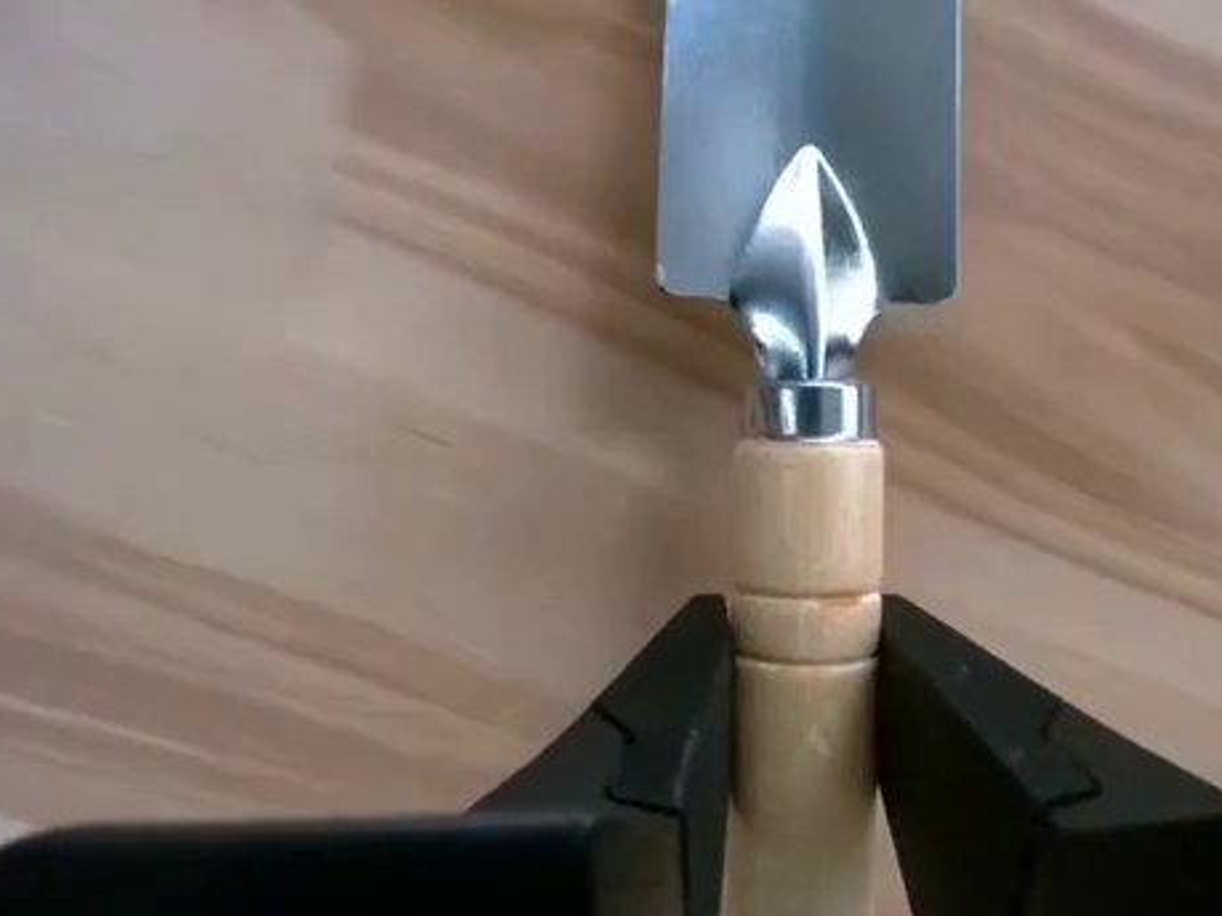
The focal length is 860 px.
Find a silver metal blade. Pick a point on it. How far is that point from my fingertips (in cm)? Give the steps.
Where the fingertips would meet: at (809, 629), depth ≈ 10.9 cm
Silver metal blade: at (826, 75), depth ≈ 9.2 cm
Forward = object depth − fingertip depth = 9.2 − 10.9 = -1.7 cm
Right of the fingertips ≈ 0.0 cm
Down from the fingertips ≈ -6.2 cm
Straight-line distance = √(forward² + right² + down²) = √((-1.7)² + 0.0² + (-6.2)²) = 6.4 cm
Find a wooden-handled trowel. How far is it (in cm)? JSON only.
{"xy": [808, 174], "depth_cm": 9.1}
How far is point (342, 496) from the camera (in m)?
0.119
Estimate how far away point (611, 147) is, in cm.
10.7
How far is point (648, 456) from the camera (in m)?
0.118
